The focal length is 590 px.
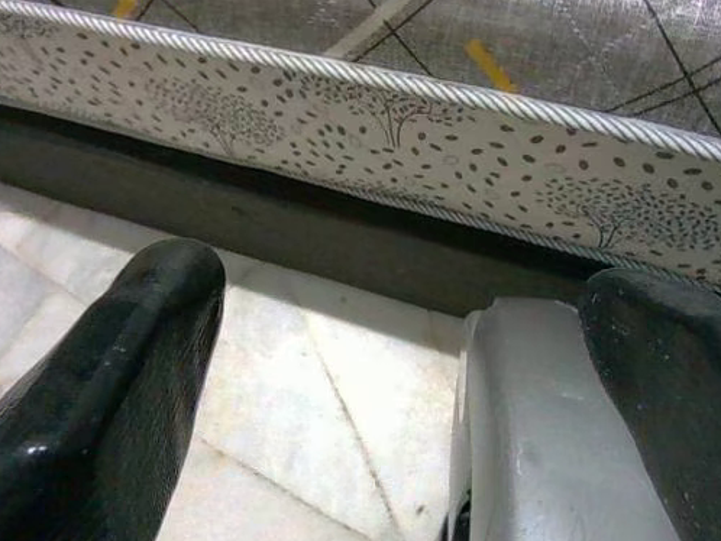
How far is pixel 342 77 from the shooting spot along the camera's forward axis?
1.061ft

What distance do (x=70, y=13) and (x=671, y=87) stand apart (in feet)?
1.189

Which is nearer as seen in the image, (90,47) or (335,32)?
(335,32)

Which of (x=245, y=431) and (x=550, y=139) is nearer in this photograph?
(x=550, y=139)

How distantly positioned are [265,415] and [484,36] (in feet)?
1.484

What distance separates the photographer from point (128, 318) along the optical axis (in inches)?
2.82

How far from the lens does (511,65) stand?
0.281 meters

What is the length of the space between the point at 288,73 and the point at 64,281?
1.623ft

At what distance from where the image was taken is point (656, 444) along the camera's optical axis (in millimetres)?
80

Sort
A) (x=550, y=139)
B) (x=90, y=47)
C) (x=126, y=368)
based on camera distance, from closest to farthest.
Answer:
(x=126, y=368), (x=550, y=139), (x=90, y=47)

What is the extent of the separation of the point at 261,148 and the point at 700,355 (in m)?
0.411

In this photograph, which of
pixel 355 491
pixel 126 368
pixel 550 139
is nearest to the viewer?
pixel 126 368

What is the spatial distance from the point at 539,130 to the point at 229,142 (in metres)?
0.252

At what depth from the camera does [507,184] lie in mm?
370

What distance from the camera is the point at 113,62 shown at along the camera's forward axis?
414 millimetres

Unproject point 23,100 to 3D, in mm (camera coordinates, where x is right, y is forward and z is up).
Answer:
(-310, 539, 157)

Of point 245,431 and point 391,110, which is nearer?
point 391,110

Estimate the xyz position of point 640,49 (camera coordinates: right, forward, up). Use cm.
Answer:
(12.3, 25.1, 9.7)

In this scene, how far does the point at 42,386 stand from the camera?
6.2cm

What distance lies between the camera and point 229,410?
2.034 ft

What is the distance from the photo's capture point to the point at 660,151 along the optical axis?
0.284 m

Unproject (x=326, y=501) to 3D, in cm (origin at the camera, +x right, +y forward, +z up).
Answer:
(-3.2, 57.3, -22.1)

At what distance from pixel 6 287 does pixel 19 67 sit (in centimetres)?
35.0
